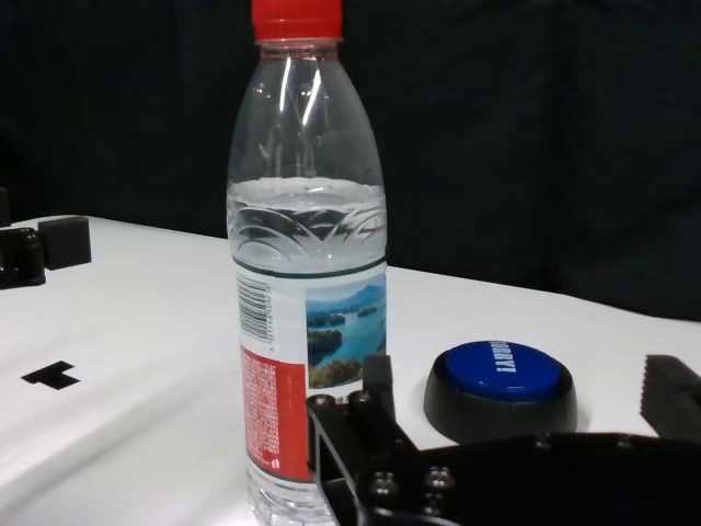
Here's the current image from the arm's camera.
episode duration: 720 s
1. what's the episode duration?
The episode duration is 720 s.
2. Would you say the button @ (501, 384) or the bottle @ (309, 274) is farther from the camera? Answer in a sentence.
I think the button.
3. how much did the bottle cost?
Can't tell from the photo.
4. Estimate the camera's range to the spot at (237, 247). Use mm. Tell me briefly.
Approximately 253 millimetres.
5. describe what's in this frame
A clear plastic bottle with a red cap and a blue push button on a black base sit on a white table in front of a dark backdrop, with black gripper parts in view.
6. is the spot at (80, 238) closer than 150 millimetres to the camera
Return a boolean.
False
